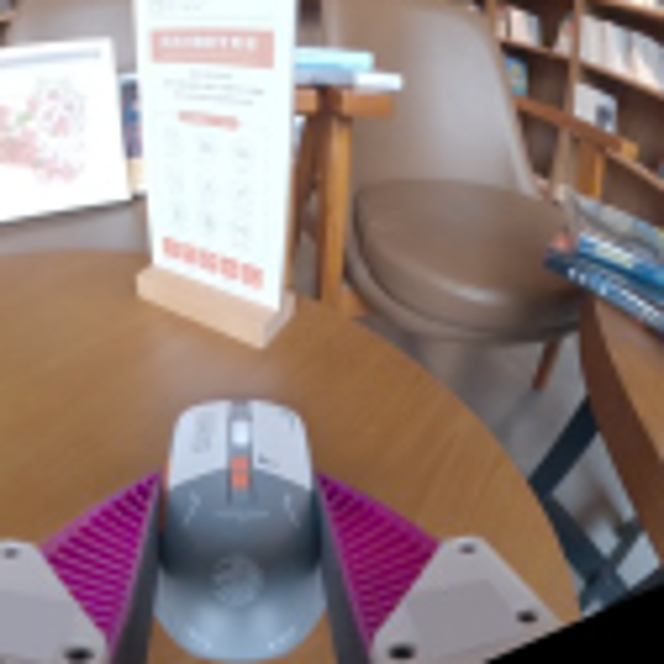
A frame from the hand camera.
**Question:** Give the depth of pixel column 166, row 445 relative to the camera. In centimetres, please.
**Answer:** 21.6 centimetres

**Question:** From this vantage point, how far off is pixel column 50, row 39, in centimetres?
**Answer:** 60.9 centimetres

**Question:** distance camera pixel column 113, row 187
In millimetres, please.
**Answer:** 626 millimetres

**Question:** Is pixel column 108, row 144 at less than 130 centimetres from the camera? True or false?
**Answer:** True

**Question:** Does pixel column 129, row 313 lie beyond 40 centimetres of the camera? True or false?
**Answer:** False

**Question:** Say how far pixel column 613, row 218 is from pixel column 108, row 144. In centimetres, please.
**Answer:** 72.1 centimetres

